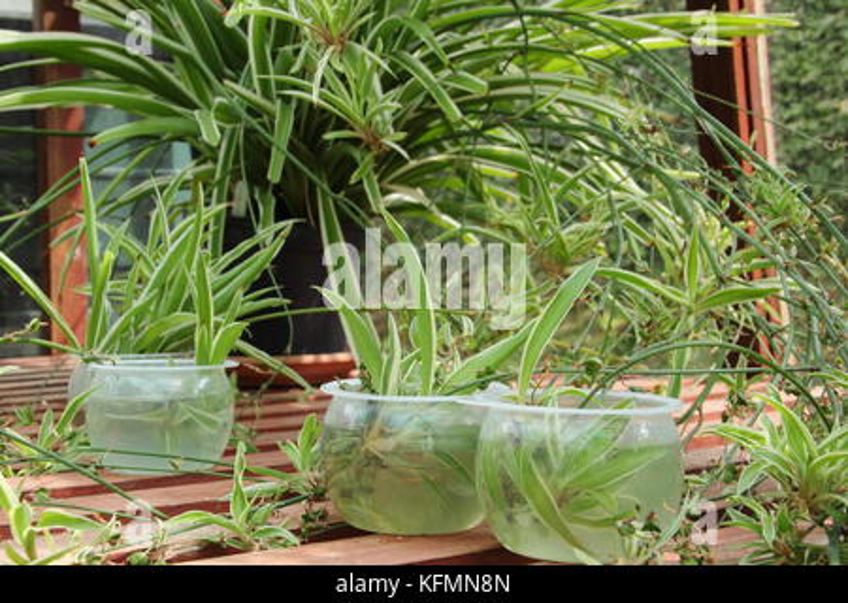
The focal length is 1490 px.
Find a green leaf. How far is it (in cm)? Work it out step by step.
Location: (421, 308)
Opposite edges: (389, 213), (432, 391)
Apparent size = √((432 - 389)² + (391 - 213)²) = 183 px
Actual size ≈ 9.5 cm
Depth = focal length · actual size / apparent size = 1490 · 9.5 / 183 = 77.3 cm
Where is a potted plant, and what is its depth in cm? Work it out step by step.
Location: (409, 407)
Opposite edges: (394, 532), (406, 234)
Apparent size = √((406 - 394)² + (532 - 234)²) = 298 px
Actual size ≈ 15.3 cm
Depth = focal length · actual size / apparent size = 1490 · 15.3 / 298 = 76.5 cm
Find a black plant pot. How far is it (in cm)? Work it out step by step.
Location: (296, 291)
Opposite edges: (294, 225), (308, 353)
Apparent size = √((308 - 294)² + (353 - 225)²) = 129 px
Actual size ≈ 11.5 cm
Depth = focal length · actual size / apparent size = 1490 · 11.5 / 129 = 132.8 cm
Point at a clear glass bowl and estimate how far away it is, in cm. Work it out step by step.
Location: (579, 473)
Opposite edges: (477, 487), (681, 458)
Apparent size = √((681 - 477)² + (487 - 458)²) = 206 px
Actual size ≈ 9.6 cm
Depth = focal length · actual size / apparent size = 1490 · 9.6 / 206 = 69.4 cm
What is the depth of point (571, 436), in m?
0.693
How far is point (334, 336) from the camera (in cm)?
136.1
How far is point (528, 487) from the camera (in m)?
0.695
